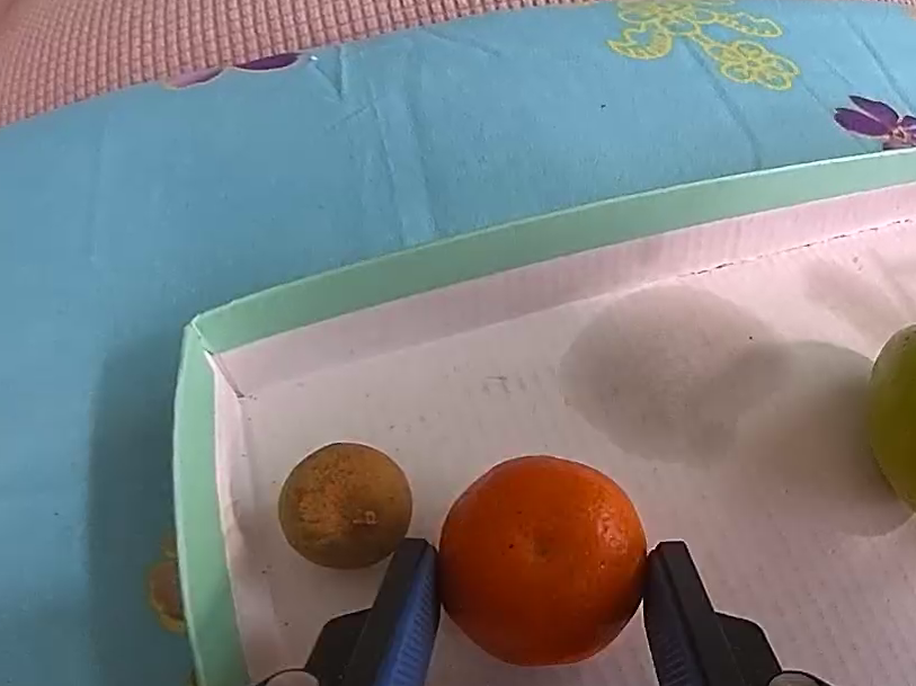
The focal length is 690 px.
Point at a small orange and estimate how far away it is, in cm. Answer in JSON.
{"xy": [543, 545], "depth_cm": 10.9}
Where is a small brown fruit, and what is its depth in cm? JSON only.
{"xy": [343, 505], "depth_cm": 12.5}
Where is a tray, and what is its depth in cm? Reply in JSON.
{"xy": [668, 341], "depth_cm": 17.4}
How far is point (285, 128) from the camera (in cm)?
21.5
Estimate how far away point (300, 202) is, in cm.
19.7
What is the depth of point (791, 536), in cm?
14.6
